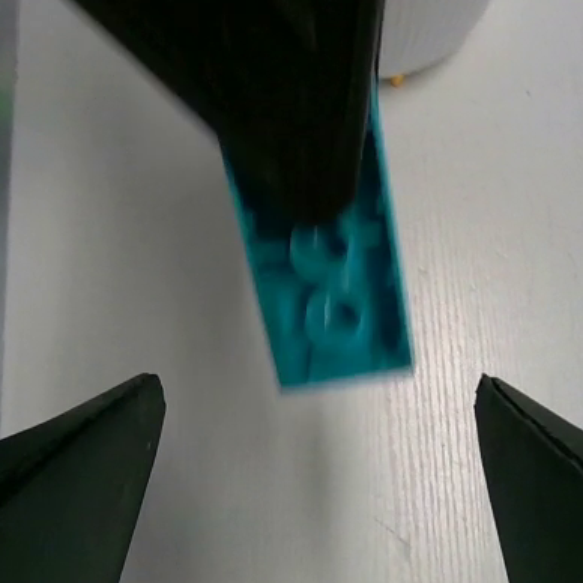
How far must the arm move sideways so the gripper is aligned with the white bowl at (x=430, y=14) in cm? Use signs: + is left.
-4.5
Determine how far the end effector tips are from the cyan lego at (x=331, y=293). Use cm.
3.4
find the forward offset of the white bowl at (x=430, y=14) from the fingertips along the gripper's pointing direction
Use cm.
20.0
